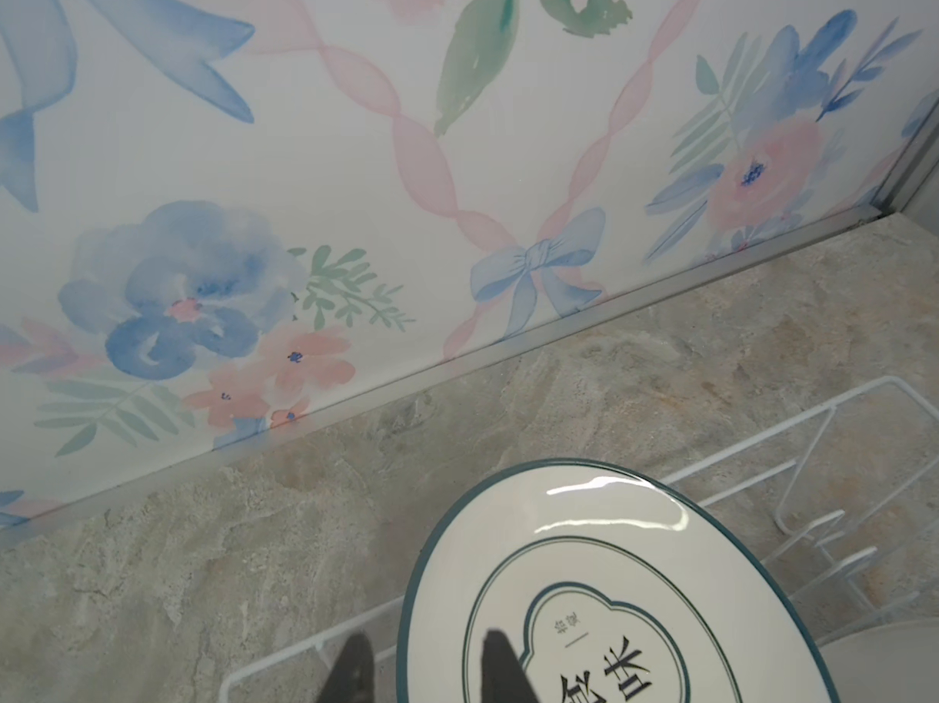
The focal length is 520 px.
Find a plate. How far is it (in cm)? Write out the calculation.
Location: (672, 663)
Endpoints: (400, 635), (807, 635)
Span in pixels = 807 − 400 = 407 px
Real span ≈ 19.5 cm
Distance from the camera = focal length × real span ÷ span in pixels = 520 × 19.5 ÷ 407 = 24.9 cm
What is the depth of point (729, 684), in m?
0.24
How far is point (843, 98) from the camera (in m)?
0.51
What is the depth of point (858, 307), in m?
0.53
